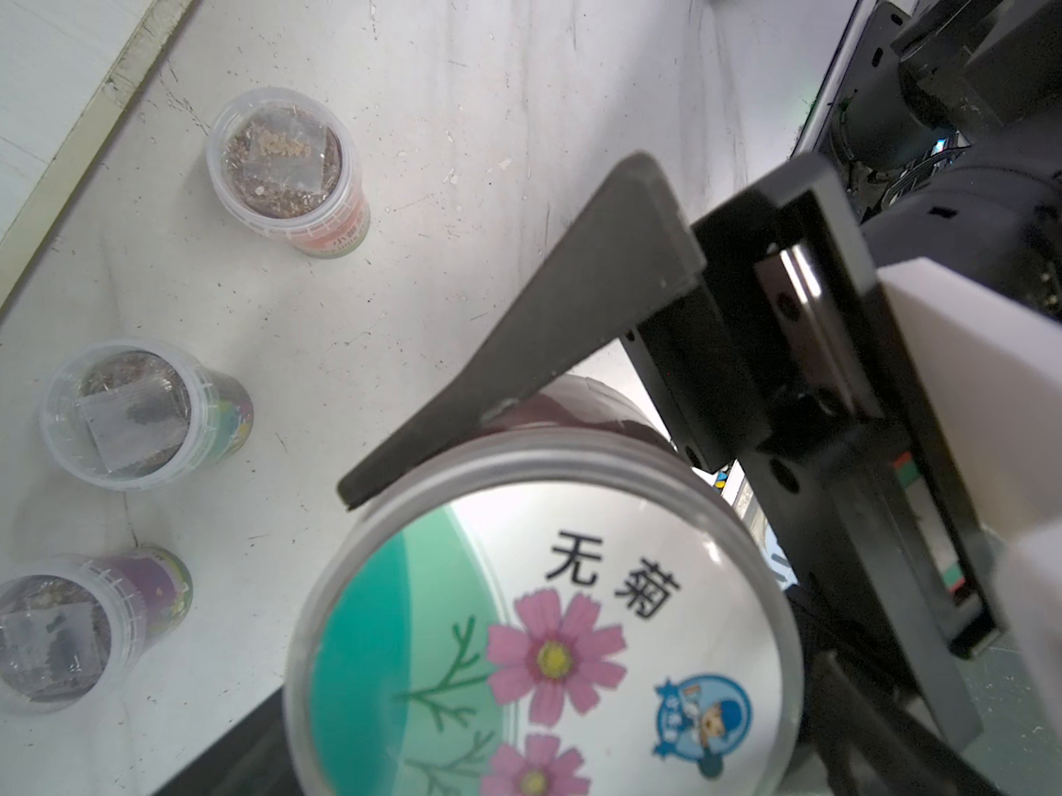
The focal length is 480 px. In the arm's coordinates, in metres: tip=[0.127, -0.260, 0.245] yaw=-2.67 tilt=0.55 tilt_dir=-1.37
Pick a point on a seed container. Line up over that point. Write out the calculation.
Seed container: pixel (540, 657)
Spot straight below the gripper: (584, 684)
Gap right in the picture ~ -0.011 m
Gap up in the picture ~ 0.014 m
Picture right, in the arm's axes = (cos(yaw), sin(yaw)) = (cos(-2.67), sin(-2.67)) = (-0.891, -0.454)
Picture up, in the arm's axes = (-sin(yaw), cos(yaw)) = (0.454, -0.891)
Move = gap right * picture right + gap up * picture up = -0.011 * (-0.891, -0.454) + 0.014 * (0.454, -0.891) = (0.016, -0.007) m
Target = tip + move = (0.127, -0.260) + (0.016, -0.007) = (0.143, -0.267) m
Distance to move = sqrt(0.016**2 + (-0.007)**2) = 0.017 m
Lined up to begin with (within 0.02 m)? 0.017 < 0.02, so yes
